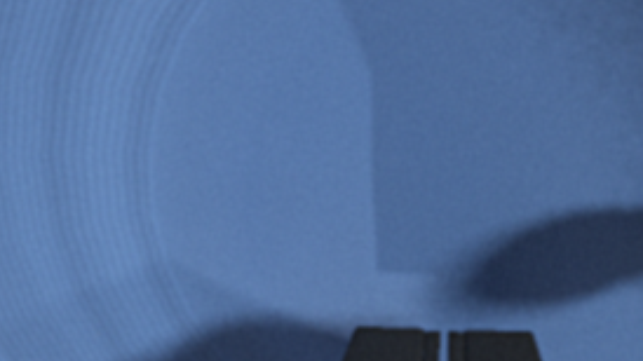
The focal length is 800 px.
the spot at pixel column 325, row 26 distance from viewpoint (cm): 9
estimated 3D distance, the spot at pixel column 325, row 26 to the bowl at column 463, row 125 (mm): 19
